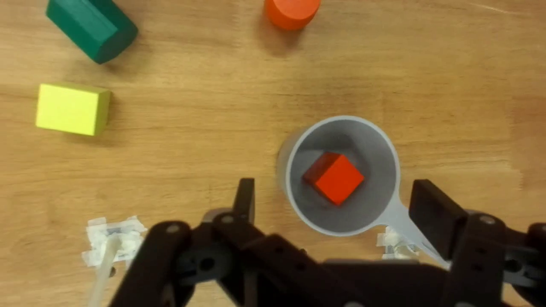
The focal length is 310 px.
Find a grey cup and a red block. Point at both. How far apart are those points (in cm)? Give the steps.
Grey cup: pixel (377, 192), depth ~ 24.5 cm
Red block: pixel (340, 180), depth ~ 24.7 cm
Difference in the image plane ~ 3.0 cm
Depth difference = 24.7 - 24.5 = 0.2 cm
Distance = sqrt(difference in the image plane**2 + depth difference**2) = sqrt(3.0**2 + 0.2**2) = 3.0 cm
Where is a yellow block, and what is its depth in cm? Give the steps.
Pixel: (67, 108)
Opposite edges: (69, 132), (76, 84)
Size in pixels = sqrt((76 - 69)**2 + (132 - 84)**2) = 49 px
Actual size ~ 3.3 cm
Depth = focal length * actual size / size in pixels = 310 * 3.3 / 49 = 20.9 cm
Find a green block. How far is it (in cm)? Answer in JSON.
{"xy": [94, 31], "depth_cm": 19.5}
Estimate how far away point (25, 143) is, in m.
0.226
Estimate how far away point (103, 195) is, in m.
0.242
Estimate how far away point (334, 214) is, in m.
0.255
